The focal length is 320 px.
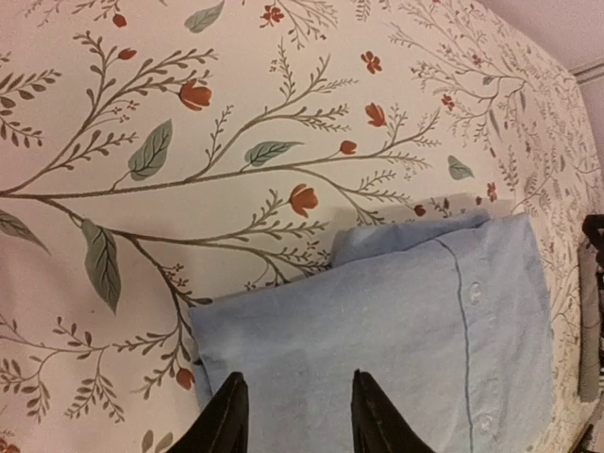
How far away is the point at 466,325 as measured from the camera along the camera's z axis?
154 millimetres

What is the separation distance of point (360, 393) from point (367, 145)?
5.38 inches

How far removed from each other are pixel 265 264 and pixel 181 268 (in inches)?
1.52

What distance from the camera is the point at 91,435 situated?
0.339 feet

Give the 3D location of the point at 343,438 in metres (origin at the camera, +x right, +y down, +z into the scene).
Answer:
(0.020, 0.099, 0.124)

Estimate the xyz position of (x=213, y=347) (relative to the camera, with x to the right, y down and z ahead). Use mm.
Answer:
(-34, 50, 120)

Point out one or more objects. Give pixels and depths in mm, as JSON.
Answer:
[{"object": "buttons", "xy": [475, 293], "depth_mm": 161}]

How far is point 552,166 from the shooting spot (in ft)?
0.99

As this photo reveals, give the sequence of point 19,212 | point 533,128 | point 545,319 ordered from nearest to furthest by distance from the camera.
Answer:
point 19,212 → point 545,319 → point 533,128

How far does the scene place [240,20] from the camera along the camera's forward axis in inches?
6.05

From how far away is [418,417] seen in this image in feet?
0.44

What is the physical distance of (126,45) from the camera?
12.8cm

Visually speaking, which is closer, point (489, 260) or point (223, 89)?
point (223, 89)

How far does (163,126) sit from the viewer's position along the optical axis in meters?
0.13

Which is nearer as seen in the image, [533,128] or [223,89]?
[223,89]

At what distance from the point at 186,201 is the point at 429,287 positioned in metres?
0.12

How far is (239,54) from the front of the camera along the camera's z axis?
0.15 metres

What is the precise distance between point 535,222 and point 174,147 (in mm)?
323
